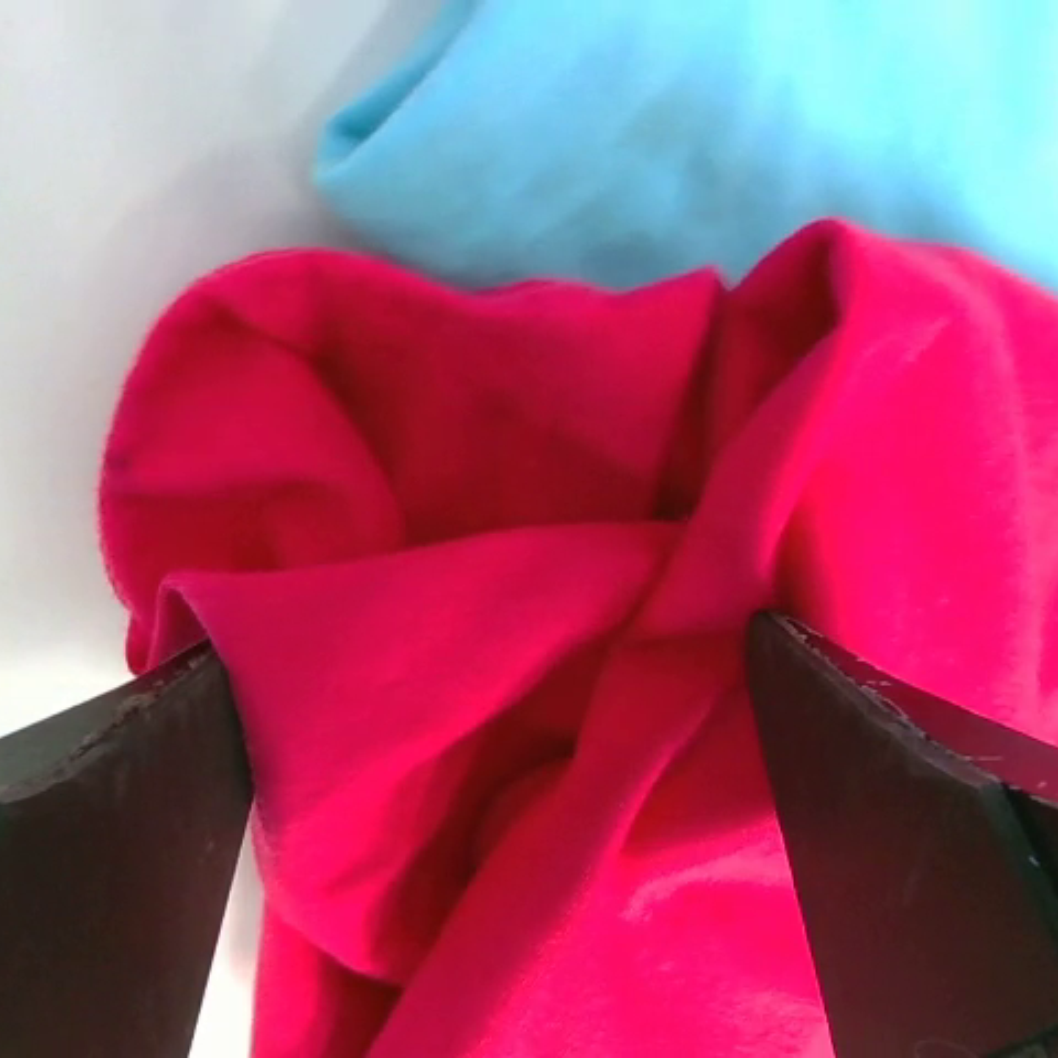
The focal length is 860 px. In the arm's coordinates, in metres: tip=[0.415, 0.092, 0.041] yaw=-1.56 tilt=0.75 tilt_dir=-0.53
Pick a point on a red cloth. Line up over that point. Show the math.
Red cloth: at (474, 534)
Going straight down, the gripper lands at: (508, 638)
Error right in the picture ~ -0.008 m
Error up in the picture ~ 0.021 m
Picture right, in the arm's axes = (cos(yaw), sin(yaw)) = (cos(-1.56), sin(-1.56)) = (0.011, -1.000)
Picture up, in the arm's axes = (-sin(yaw), cos(yaw)) = (1.000, 0.011)
Move = error right * picture right + error up * picture up = -0.008 * (0.011, -1.000) + 0.021 * (1.000, 0.011) = (0.021, 0.008) m
Goal = tip + move = (0.415, 0.092) + (0.021, 0.008) = (0.436, 0.100) m
Length of the move = sqrt(0.021**2 + 0.008**2) = 0.022 m
Lined up to begin with (within 0.02 m)? 0.022 >= 0.02, so no
